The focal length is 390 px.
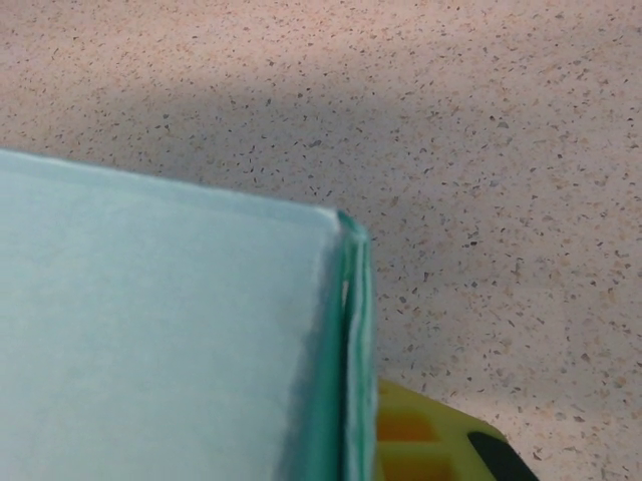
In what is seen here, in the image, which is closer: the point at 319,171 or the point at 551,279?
the point at 551,279

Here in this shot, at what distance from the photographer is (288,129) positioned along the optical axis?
23.4 cm

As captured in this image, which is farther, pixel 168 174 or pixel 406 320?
pixel 168 174

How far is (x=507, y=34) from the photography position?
0.23 m

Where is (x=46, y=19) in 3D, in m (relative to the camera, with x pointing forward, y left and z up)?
(0.330, 0.234, 0.191)

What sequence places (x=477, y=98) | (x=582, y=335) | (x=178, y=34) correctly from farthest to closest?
1. (x=178, y=34)
2. (x=477, y=98)
3. (x=582, y=335)

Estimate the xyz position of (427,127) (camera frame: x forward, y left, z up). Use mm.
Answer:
(215, -58, 64)

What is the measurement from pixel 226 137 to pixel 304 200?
0.07m

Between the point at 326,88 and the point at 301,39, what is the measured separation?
4.8 cm

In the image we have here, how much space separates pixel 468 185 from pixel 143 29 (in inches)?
10.64

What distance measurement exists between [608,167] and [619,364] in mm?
92

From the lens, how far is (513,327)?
6.72 inches

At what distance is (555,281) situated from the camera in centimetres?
17.4

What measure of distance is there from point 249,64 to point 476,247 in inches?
7.39

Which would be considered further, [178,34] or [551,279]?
[178,34]

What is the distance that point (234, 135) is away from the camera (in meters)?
0.24

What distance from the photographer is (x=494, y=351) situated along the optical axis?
169 mm

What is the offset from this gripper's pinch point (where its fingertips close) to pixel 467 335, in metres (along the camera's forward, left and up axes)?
(0.080, -0.063, -0.006)

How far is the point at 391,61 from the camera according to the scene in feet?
0.78

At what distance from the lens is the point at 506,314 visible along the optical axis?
0.17m

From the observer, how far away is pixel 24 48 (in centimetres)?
32.2

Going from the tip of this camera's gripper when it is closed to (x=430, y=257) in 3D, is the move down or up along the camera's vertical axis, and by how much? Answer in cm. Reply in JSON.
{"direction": "up", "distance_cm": 2.9}

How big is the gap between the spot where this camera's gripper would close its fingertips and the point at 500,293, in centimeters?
11.6

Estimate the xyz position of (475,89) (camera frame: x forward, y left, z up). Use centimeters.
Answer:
(21.7, -8.6, 8.6)

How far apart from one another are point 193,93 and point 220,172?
7.0 cm

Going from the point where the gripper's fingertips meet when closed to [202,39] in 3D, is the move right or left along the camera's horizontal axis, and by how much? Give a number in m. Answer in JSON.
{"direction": "left", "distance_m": 0.088}

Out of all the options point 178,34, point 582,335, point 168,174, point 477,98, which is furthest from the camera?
point 178,34
